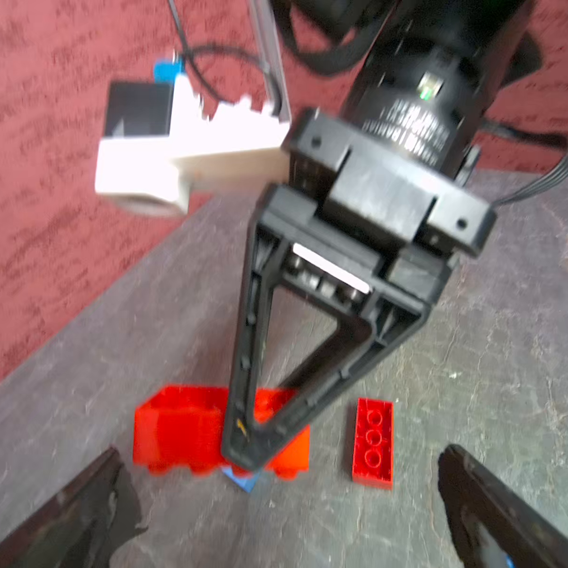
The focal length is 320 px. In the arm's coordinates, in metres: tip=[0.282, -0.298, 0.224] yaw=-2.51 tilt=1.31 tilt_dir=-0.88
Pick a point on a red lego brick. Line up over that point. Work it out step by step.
Red lego brick: at (372, 456)
Where the gripper would land: below the picture
Gap right in the picture ≈ 0.033 m
Gap up in the picture ≈ 0.071 m
Picture right, in the arm's axes = (cos(yaw), sin(yaw)) = (cos(-2.51), sin(-2.51)) = (-0.807, -0.590)
Picture up, in the arm's axes = (-sin(yaw), cos(yaw)) = (0.590, -0.807)
Move = gap right * picture right + gap up * picture up = 0.033 * (-0.807, -0.590) + 0.071 * (0.590, -0.807) = (0.015, -0.077) m
Goal = tip + move = (0.282, -0.298) + (0.015, -0.077) = (0.297, -0.375) m
Distance to move = sqrt(0.015^2 + (-0.077)^2) = 0.078 m
Lined up to begin with (within 0.02 m)? 0.078 >= 0.02, so no
